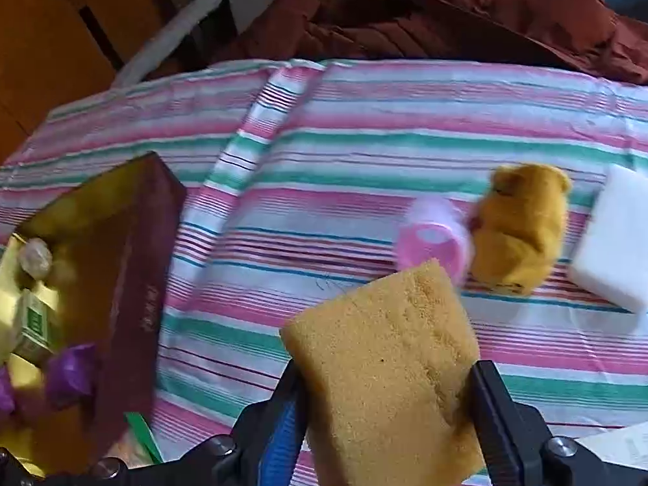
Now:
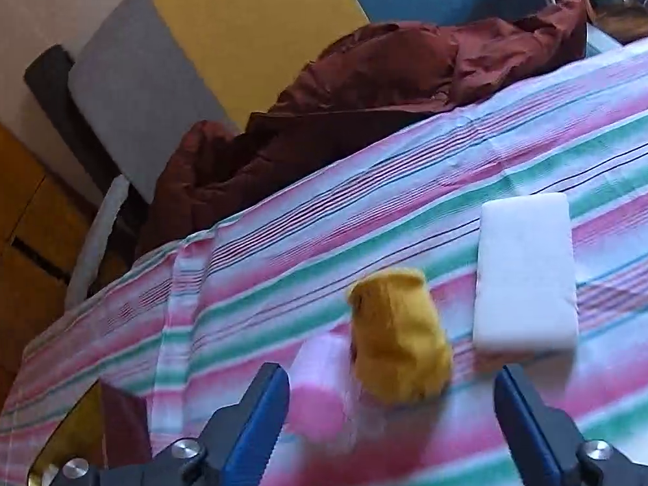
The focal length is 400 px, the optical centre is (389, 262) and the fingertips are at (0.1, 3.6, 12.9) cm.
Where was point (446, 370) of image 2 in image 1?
[545, 279]
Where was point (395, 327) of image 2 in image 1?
[542, 218]
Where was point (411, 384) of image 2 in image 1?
[524, 273]
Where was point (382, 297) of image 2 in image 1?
[542, 187]
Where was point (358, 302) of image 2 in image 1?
[510, 181]
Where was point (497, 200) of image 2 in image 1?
[623, 168]
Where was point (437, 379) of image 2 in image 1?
[535, 283]
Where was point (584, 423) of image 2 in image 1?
[627, 382]
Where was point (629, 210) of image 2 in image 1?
out of view
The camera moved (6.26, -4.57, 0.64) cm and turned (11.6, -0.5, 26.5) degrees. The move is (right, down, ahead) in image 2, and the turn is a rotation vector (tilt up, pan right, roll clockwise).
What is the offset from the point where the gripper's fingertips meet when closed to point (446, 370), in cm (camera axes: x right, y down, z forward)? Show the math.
Match in image 1: (545, 279)
Lens distortion: small
With the camera's turn undone = (545, 279) rotated by (-11.6, 0.5, -26.5) degrees = (560, 285)
Parallax in x = 560 - 446 = 114 px
Pixels from centre = 560 - 389 = 171 px
Depth = (focal length × move right - pixels from centre × move ahead) / parallax = (400 × 6.26 - 171 × 0.64) / 114 = (2504 - 109.44) / 114 = 2394.56 / 114 = 21.0 cm
Right of the camera ≈ 3.1 cm
Down from the camera ≈ 5.9 cm
From the fingertips = (right, down, depth) - fingertips = (3.1, 5.9, 21.0) - (0.1, 3.6, 12.9) = (3.0, 2.3, 8.1) cm
Is that point where the fingertips would close? no
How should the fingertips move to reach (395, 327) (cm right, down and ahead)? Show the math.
Match in image 1: (542, 218)
Lens distortion: small
With the camera's turn undone = (542, 218) rotated by (-11.6, 0.5, -26.5) degrees = (526, 233)
Parallax in x = 526 - 395 = 131 px
Pixels from centre = 526 - 389 = 137 px
Depth = (focal length × move right - pixels from centre × move ahead) / parallax = (400 × 6.26 - 137 × 0.64) / 131 = (2504 - 87.68) / 131 = 2416.32 / 131 = 18.4 cm
Right of the camera = (x - centre x) × depth / focal length = (395 - 389) × 18.4 / 400 = 0.3 cm
Down from the camera = (y - centre y) × depth / focal length = (327 - 262) × 18.4 / 400 = 3.0 cm
From the fingertips = (right, down, depth) - fingertips = (0.3, 3.0, 18.4) - (0.1, 3.6, 12.9) = (0.2, -0.6, 5.5) cm
Is that point where the fingertips would close? no
